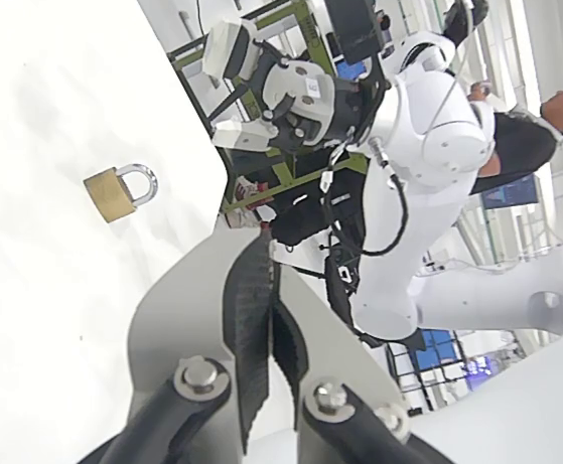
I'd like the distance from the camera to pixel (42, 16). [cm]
46.8
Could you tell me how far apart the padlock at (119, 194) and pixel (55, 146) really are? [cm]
6.6
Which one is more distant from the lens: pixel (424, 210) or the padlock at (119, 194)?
pixel (424, 210)
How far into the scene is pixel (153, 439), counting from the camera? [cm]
7.7
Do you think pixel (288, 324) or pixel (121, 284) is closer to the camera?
pixel (288, 324)
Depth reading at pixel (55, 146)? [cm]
41.9
